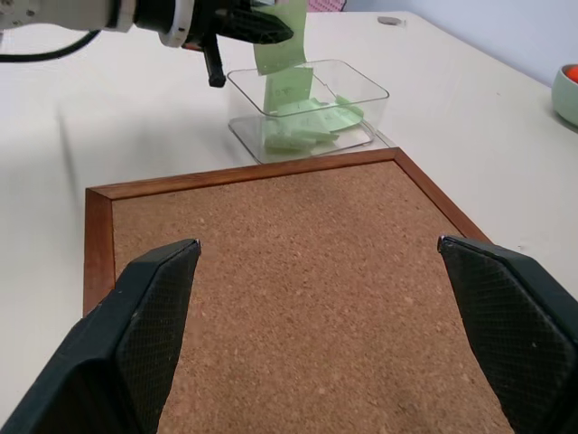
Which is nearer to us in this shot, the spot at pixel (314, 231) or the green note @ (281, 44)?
The spot at pixel (314, 231)
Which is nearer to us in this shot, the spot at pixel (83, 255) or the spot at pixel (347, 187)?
The spot at pixel (83, 255)
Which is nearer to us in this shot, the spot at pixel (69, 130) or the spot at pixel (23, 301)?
The spot at pixel (23, 301)
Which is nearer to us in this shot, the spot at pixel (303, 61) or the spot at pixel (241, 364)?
The spot at pixel (241, 364)
